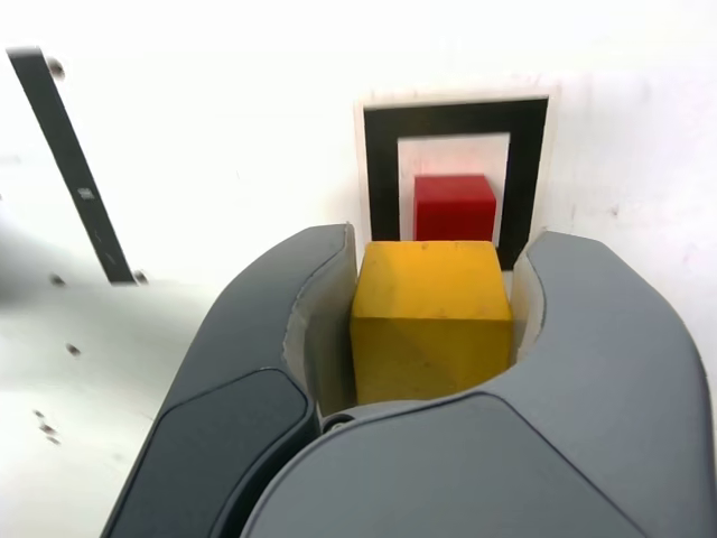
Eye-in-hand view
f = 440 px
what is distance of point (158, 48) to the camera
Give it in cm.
22.9 centimeters.

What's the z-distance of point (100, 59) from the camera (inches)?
I'd estimate 9.2 inches.

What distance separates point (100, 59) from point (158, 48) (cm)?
About 3.4 centimeters apart.

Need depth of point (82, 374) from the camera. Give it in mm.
363 millimeters or so.

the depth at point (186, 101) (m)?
Close to 0.242 meters.

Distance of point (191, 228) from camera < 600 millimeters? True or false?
true

